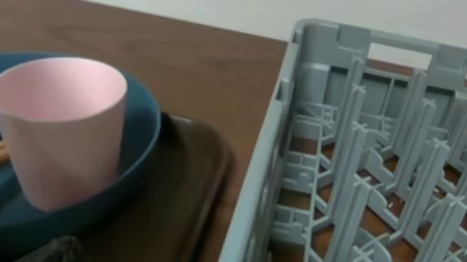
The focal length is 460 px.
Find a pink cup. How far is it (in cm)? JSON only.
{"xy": [56, 95], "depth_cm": 30.2}
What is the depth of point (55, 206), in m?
0.283
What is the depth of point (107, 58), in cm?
49.1
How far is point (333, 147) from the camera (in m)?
0.399
